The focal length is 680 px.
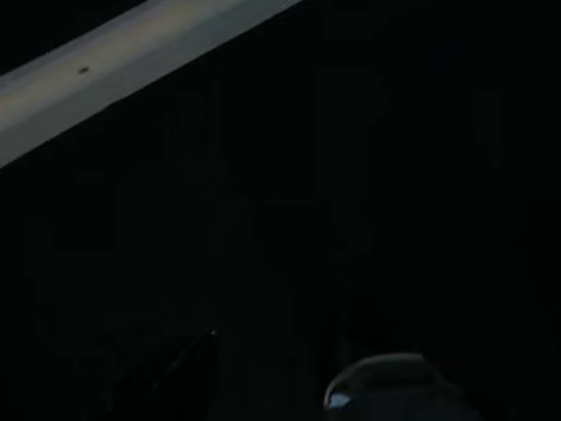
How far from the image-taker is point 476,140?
629 millimetres

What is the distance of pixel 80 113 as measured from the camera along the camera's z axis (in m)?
0.615

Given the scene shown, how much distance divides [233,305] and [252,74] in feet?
0.675

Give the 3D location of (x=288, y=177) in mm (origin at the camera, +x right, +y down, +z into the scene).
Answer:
(8, -29, 618)

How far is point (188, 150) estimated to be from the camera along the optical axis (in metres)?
0.616

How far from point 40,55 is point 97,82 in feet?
0.160

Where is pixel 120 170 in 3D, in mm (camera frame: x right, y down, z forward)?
(-136, -33, 614)

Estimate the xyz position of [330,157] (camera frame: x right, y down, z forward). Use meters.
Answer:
(0.046, -0.048, 0.621)

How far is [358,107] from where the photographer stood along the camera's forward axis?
0.624 meters

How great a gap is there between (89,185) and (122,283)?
0.291 feet

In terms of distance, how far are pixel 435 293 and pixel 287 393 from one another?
16.5 centimetres

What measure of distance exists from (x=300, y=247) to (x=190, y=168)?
0.118 metres

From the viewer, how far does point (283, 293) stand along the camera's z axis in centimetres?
61.3

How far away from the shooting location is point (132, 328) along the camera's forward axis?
1.993 feet

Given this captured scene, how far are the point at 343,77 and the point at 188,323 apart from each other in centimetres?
26.1

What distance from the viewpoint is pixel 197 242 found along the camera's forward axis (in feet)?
2.009

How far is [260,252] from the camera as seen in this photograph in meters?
0.614

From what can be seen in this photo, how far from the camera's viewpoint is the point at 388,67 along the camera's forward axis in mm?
627
